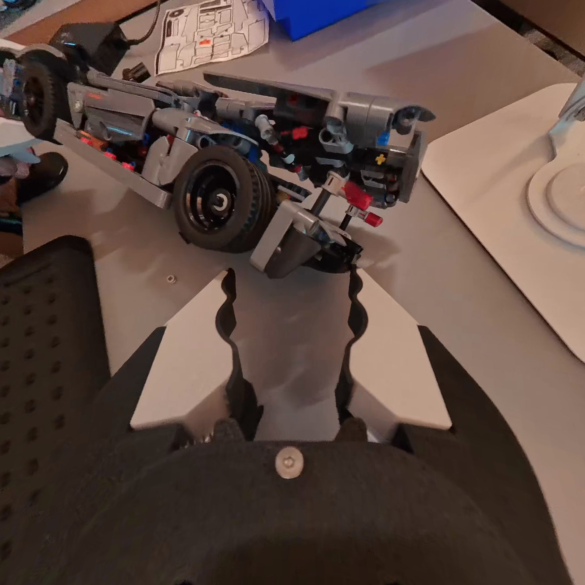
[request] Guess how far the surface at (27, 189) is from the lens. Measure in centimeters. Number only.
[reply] 29.5
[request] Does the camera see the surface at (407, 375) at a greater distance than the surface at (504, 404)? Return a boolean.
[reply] False
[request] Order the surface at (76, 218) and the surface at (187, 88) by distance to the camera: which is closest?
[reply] surface at (187, 88)
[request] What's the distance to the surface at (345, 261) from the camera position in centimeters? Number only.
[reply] 15.5
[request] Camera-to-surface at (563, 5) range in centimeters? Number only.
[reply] 25.8
